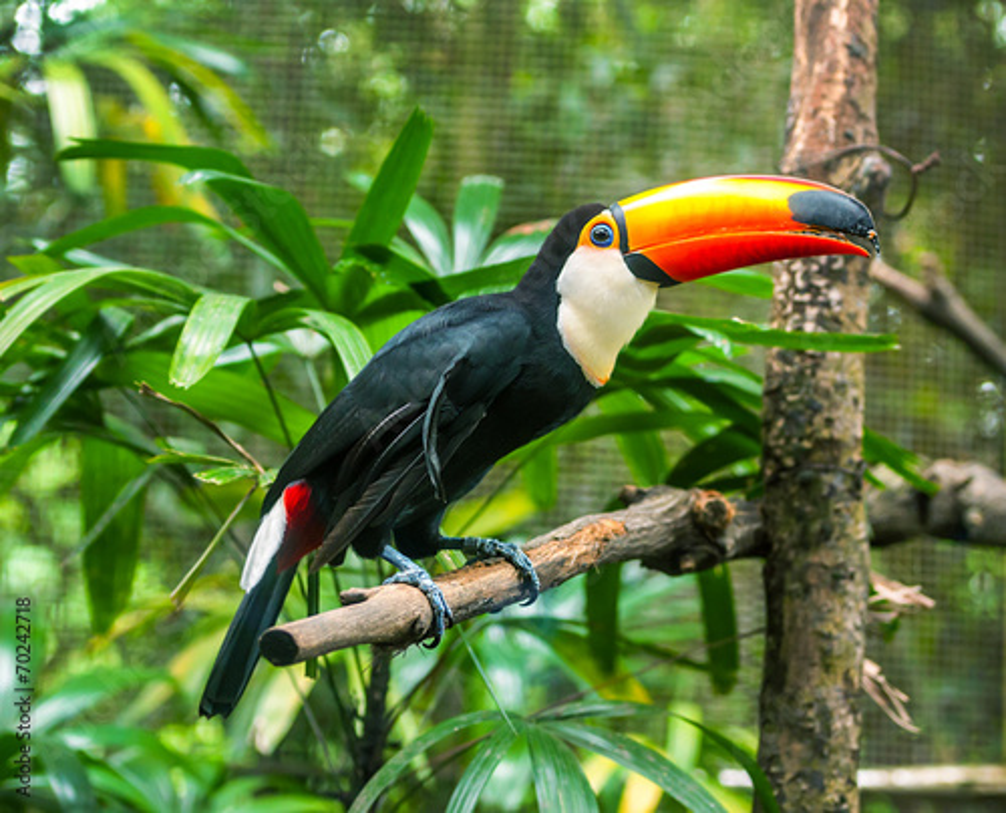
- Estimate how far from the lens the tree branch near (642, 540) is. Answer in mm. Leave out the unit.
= 889
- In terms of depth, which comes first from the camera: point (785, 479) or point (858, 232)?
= point (858, 232)
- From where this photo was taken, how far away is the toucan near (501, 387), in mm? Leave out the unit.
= 848
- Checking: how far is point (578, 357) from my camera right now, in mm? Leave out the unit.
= 867
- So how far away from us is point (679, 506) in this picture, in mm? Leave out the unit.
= 918
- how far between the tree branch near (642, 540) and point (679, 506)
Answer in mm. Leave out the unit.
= 45
